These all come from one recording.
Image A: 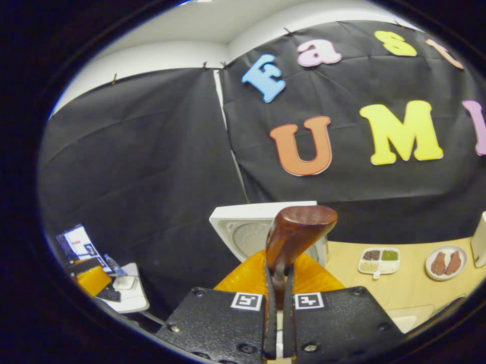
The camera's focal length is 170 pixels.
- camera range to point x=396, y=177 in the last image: 45.0 cm
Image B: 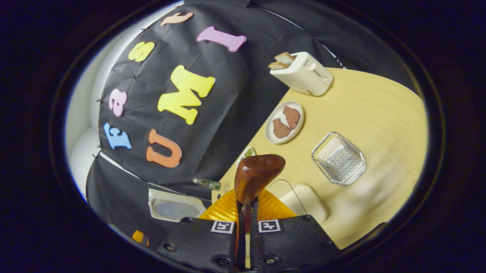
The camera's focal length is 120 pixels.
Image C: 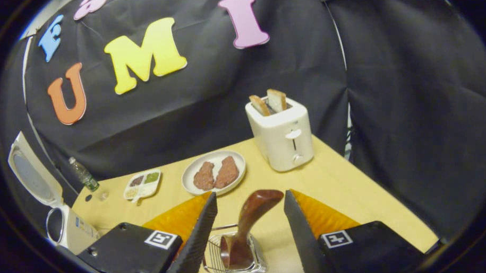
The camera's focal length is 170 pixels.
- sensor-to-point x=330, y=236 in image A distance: 71.9 cm
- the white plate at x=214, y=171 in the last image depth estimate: 50.3 cm
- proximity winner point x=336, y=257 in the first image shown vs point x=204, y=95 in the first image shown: point x=336, y=257 in the first image shown
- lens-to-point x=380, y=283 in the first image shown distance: 26.6 cm
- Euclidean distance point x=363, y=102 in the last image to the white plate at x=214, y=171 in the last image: 78.4 cm
